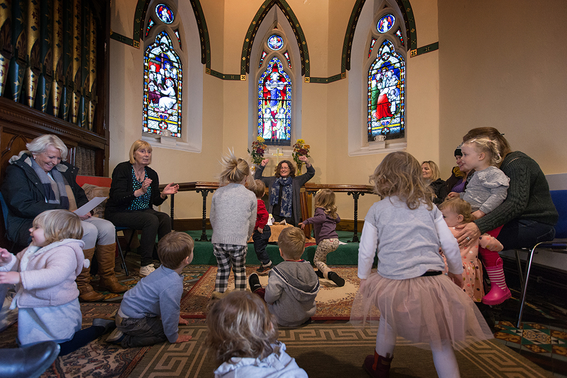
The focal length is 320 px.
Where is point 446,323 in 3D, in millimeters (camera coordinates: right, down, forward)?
(736, 608, 1461)

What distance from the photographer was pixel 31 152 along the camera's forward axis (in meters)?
2.76

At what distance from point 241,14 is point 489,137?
6497 millimetres

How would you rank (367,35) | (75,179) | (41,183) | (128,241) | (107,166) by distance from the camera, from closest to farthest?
(41,183) < (75,179) < (128,241) < (107,166) < (367,35)

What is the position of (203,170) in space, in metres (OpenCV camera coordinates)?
(-1.71, -0.40, 6.95)

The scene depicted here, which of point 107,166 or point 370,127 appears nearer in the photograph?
point 107,166

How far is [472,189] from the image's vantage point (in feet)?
8.74

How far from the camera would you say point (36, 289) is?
1774 millimetres

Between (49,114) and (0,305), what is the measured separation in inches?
88.4

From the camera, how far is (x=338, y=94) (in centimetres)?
744

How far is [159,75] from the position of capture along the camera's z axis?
6.54 metres

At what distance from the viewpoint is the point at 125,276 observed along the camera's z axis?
3.57 m

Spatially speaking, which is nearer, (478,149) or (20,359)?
(20,359)

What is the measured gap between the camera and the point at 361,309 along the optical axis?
1.65 m

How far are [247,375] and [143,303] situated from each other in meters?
1.25

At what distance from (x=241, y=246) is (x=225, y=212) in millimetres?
323

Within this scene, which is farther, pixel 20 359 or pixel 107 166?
pixel 107 166

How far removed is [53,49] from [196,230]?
3861 mm

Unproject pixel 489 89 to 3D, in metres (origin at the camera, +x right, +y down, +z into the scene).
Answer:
(2.80, -1.35, 4.41)

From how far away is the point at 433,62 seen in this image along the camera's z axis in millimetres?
5836

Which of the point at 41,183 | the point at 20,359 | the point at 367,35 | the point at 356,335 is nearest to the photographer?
the point at 20,359

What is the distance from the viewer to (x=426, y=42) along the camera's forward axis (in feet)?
19.5

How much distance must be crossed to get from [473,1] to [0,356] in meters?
6.18
